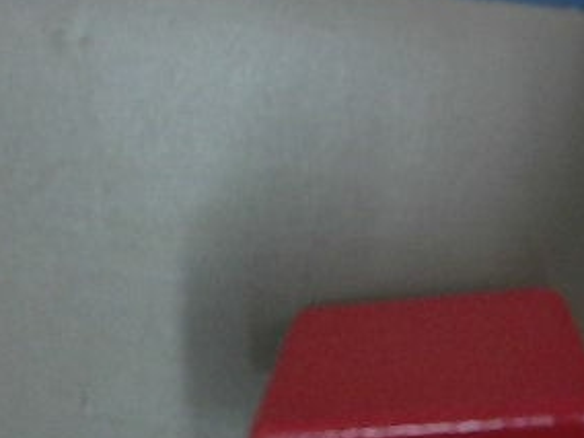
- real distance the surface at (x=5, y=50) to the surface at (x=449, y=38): 7.7 centimetres
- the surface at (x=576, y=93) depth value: 15.8 centimetres
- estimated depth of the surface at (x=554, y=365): 13.6 centimetres
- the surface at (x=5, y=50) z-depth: 16.7 centimetres
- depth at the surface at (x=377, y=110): 16.2 centimetres
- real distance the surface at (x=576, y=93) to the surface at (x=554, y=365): 4.9 centimetres
